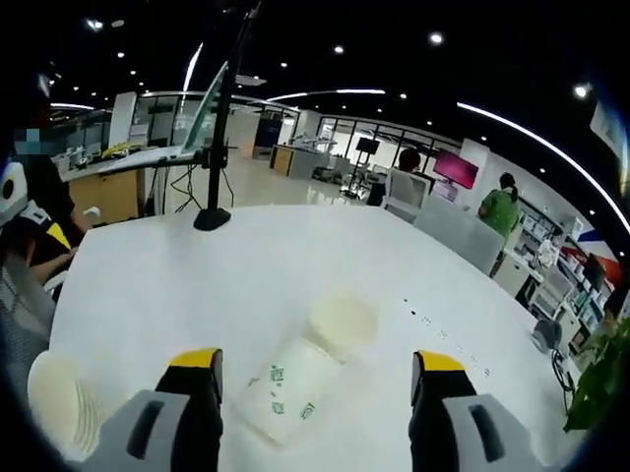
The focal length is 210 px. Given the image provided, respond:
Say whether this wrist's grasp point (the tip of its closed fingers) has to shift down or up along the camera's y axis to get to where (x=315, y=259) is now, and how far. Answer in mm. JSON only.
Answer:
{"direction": "up", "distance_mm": 44}

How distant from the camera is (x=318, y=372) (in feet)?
0.50

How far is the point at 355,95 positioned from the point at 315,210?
17.878 feet

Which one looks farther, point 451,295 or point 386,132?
point 386,132

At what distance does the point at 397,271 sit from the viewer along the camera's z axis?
0.48 m

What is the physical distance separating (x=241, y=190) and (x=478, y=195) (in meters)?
4.93

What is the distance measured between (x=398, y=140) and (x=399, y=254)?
5543 millimetres

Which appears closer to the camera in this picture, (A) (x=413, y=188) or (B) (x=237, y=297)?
(B) (x=237, y=297)

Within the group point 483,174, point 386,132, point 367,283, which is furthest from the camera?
point 386,132

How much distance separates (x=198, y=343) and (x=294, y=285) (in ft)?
0.61

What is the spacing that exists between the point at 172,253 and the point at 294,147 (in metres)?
5.01

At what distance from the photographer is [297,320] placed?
0.919 ft

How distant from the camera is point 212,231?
422mm

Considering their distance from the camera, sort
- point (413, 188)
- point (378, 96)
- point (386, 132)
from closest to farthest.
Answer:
point (413, 188)
point (378, 96)
point (386, 132)

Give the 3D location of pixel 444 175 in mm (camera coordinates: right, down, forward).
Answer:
(1744, -1061, 2277)

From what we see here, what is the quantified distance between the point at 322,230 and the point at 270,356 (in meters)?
0.41

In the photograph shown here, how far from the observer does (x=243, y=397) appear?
135 millimetres

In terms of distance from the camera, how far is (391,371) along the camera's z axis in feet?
0.77

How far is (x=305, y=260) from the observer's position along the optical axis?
421 mm

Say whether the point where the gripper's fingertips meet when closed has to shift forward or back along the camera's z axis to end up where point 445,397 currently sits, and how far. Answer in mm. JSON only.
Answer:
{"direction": "back", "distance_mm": 71}

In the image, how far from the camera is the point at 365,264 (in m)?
0.47

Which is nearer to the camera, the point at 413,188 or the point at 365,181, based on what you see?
the point at 413,188

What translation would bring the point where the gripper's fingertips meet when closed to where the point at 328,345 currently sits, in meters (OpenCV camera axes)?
(0.000, 0.025, 0.041)

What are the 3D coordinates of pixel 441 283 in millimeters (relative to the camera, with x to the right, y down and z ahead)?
(346, 83, 492)

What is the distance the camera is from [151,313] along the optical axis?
0.20m

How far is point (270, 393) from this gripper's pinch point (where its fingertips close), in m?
0.07

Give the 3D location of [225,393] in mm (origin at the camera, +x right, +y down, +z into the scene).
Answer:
(-91, 143, 161)
